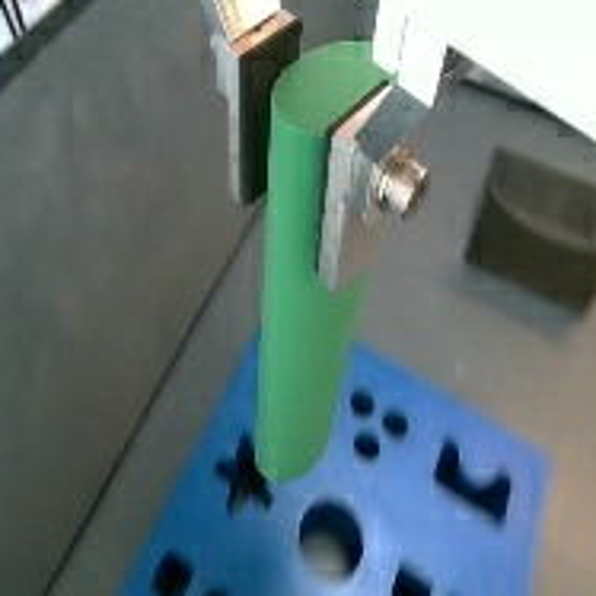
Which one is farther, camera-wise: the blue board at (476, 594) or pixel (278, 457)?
blue board at (476, 594)

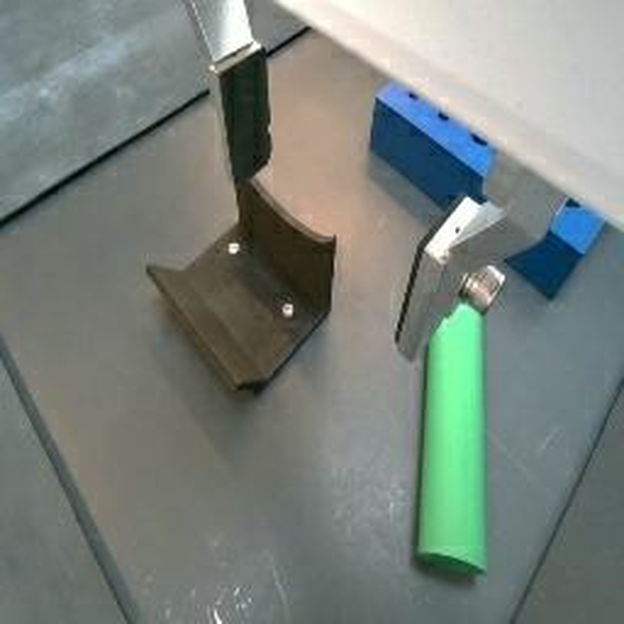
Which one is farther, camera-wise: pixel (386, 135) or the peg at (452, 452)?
pixel (386, 135)

